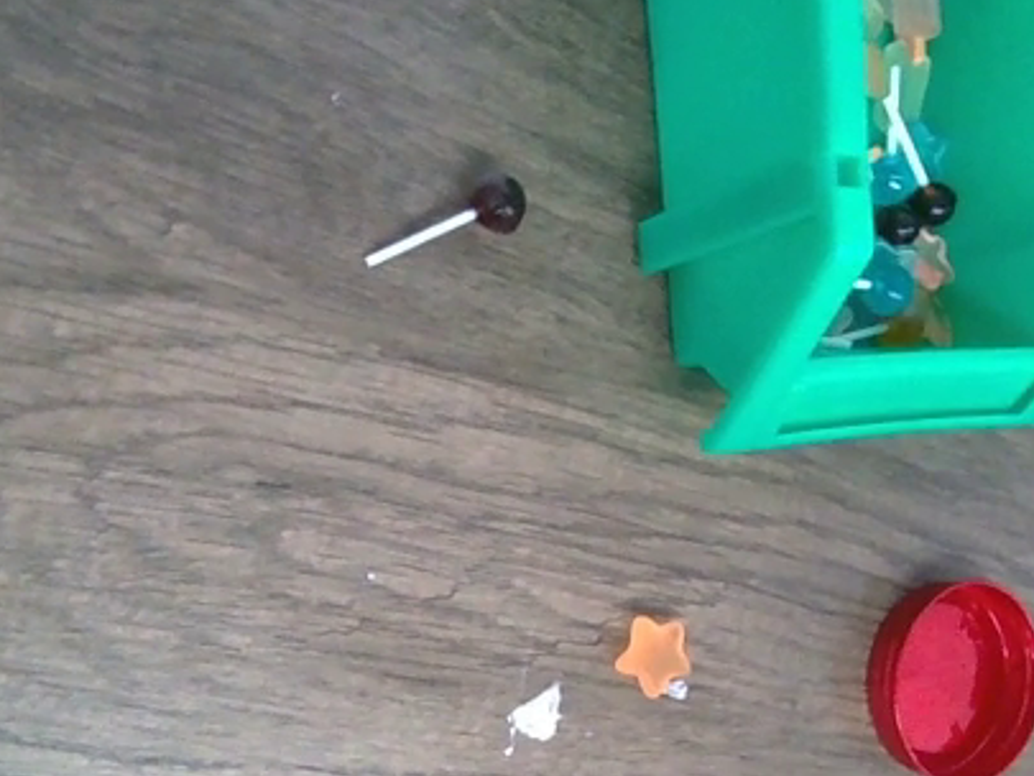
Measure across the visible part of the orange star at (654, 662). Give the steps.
True span ≈ 2.0 cm
Opposite edges: (643, 693), (669, 623)
Span in the image = √((669 − 643)² + (693 − 623)²) = 75 px
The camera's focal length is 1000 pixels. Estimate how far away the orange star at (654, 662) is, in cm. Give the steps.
Depth = focal length × true span / span in the image = 1000 × 2.0 / 75 = 26.7 cm
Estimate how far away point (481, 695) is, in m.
0.26
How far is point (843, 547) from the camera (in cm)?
30.5
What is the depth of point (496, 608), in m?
0.26
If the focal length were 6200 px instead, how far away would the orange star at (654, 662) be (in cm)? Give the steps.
Depth = focal length × true span / span in the image = 6200 × 2.0 / 75 = 165.3 cm
